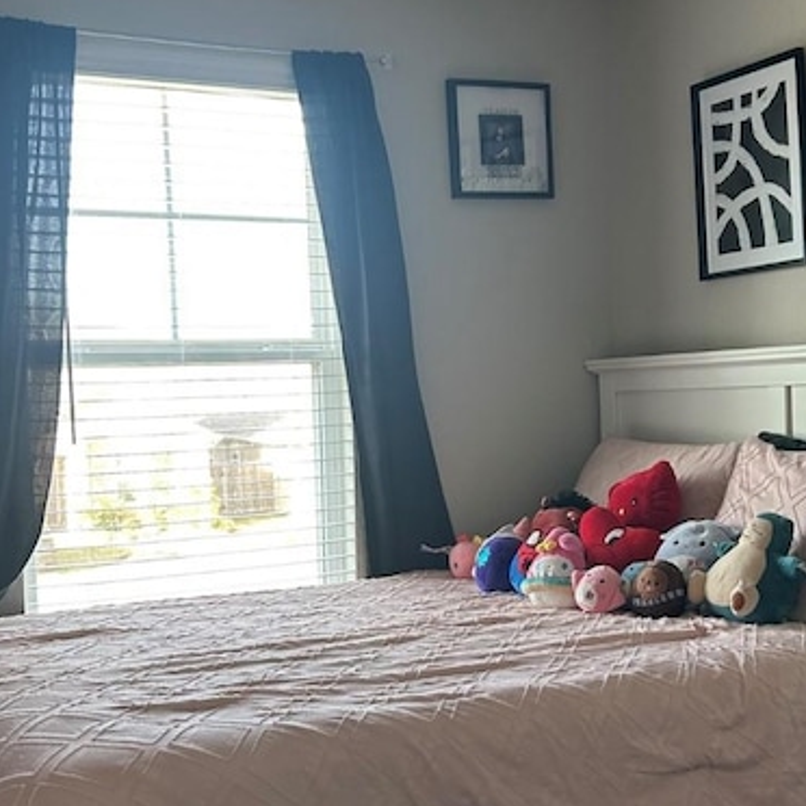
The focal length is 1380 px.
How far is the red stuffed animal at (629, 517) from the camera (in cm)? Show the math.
Opposite edges: (581, 546), (681, 497)
Actual size ≈ 27.2 cm
Size in the image = √((681 - 581)² + (546 - 497)²) = 111 px
Distance = focal length × actual size / size in the image = 1380 × 27.2 / 111 = 338.2 cm
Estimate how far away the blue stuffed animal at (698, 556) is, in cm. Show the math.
Opposite edges: (739, 526), (688, 602)
Actual size ≈ 20.6 cm
Size in the image = √((739 - 688)² + (602 - 526)²) = 92 px
Distance = focal length × actual size / size in the image = 1380 × 20.6 / 92 = 309.0 cm
